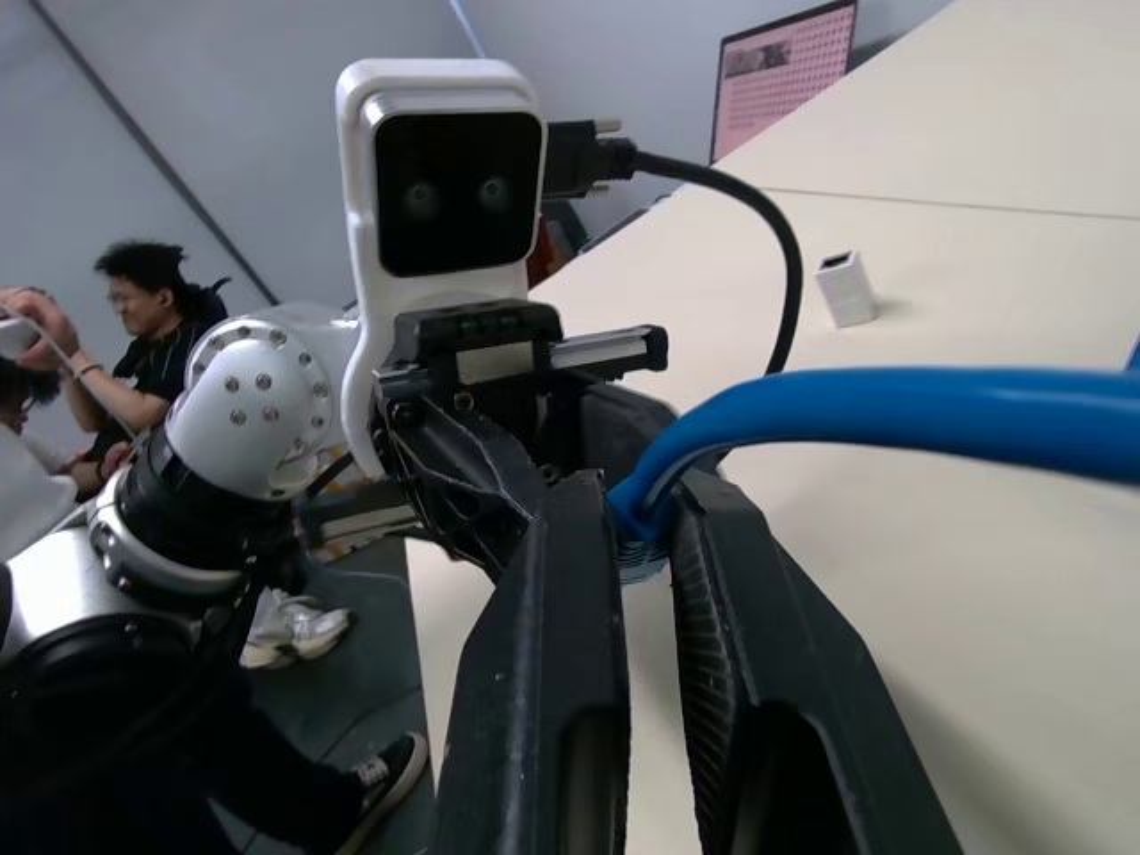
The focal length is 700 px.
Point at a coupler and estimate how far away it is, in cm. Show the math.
Location: (845, 284)
Endpoints: (824, 298), (867, 283)
Size in the image = sqrt((867 - 824)^2 + (298 - 283)^2) = 46 px
Actual size ≈ 2.1 cm
Depth = focal length * actual size / size in the image = 700 * 2.1 / 46 = 32.0 cm
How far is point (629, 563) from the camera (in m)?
0.097
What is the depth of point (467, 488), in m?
0.124
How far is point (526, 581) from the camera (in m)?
0.069
